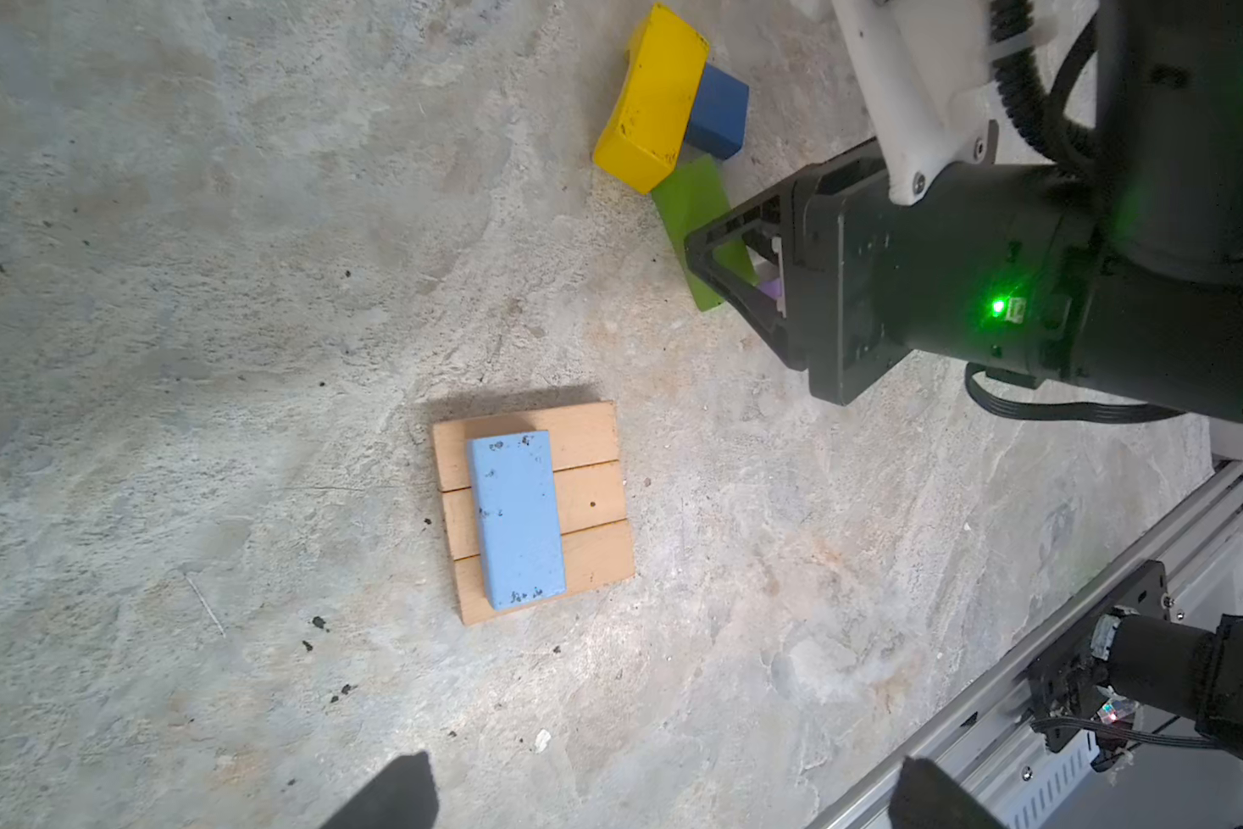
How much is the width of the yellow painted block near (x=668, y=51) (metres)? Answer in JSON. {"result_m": 0.031}
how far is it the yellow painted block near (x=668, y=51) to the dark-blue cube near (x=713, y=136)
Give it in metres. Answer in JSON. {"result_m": 0.041}
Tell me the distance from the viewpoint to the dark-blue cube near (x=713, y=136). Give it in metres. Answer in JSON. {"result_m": 0.267}
